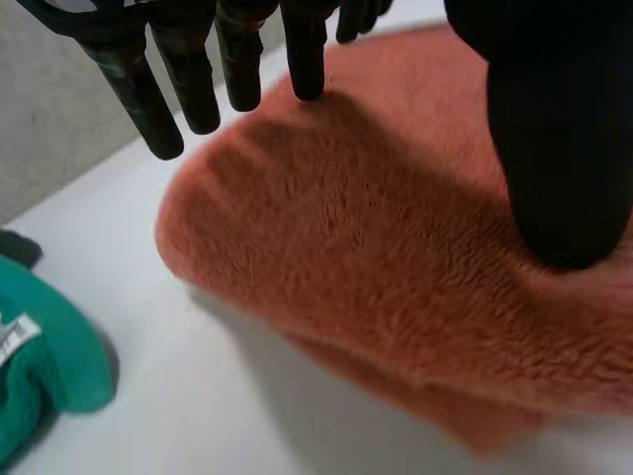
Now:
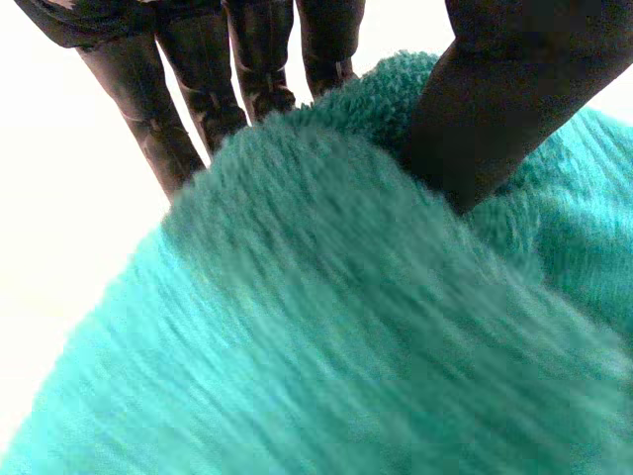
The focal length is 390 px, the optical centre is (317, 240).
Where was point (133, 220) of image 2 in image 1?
out of view
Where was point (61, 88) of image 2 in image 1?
out of view
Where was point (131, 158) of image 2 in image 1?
out of view
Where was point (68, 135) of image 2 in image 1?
out of view
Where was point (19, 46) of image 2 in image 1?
out of view
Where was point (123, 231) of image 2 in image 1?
out of view
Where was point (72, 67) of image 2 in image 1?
out of view
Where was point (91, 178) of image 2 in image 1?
out of view
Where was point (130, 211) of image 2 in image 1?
out of view
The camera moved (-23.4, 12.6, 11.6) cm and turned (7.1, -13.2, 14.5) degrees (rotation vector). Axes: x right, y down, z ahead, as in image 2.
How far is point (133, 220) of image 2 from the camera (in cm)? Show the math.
Match in image 1: out of view, so can't triangulate
Depth ≈ 49.1 cm
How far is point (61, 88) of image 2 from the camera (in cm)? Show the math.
Match in image 1: out of view, so can't triangulate
Depth ≈ 44.4 cm
